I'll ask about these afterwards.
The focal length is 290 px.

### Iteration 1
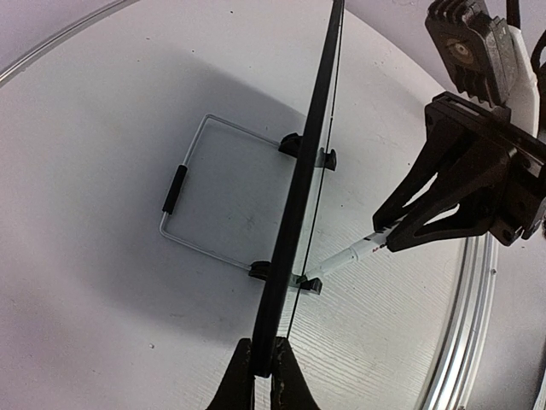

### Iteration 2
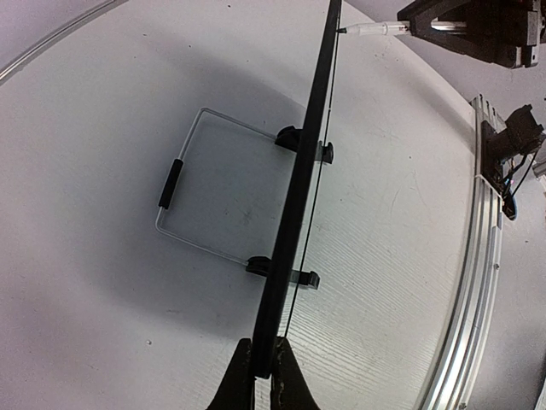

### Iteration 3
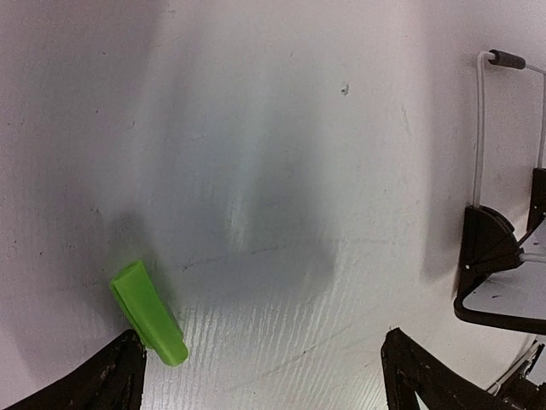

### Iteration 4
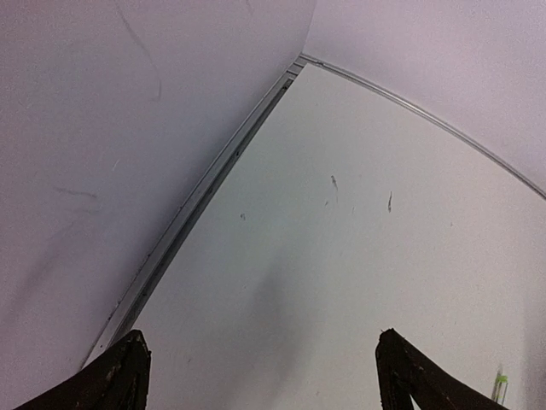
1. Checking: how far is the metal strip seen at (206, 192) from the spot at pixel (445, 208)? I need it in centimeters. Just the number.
26.7
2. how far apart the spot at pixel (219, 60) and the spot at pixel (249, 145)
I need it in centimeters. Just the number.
11.1
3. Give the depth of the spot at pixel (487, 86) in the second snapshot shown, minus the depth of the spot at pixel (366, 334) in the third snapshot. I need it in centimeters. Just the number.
41.9
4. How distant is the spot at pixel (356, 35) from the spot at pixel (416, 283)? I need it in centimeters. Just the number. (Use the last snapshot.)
35.7
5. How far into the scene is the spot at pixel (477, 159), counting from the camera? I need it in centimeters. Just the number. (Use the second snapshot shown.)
49.9
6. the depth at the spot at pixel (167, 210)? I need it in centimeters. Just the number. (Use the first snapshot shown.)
27.6
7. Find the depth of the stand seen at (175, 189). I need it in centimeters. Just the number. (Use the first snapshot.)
28.5
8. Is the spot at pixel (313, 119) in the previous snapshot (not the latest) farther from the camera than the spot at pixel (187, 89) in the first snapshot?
nope
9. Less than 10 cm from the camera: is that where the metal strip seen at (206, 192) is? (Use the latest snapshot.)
nope
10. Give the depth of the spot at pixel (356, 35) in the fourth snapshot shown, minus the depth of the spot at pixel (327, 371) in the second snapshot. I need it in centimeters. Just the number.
11.5
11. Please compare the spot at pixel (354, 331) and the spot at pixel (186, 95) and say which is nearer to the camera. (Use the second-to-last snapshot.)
spot at pixel (186, 95)
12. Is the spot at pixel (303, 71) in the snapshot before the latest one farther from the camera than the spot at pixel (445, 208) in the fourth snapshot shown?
nope
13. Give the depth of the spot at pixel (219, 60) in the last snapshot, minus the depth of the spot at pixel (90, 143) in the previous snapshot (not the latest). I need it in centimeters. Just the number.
11.7
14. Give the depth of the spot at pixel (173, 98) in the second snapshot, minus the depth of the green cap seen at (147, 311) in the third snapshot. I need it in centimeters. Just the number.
24.6
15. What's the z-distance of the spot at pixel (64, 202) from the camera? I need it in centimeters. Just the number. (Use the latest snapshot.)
10.9
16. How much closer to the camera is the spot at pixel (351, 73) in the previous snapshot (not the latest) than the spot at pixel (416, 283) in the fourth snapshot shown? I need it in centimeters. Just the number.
13.1
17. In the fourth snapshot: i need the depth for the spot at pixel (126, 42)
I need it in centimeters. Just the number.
10.4
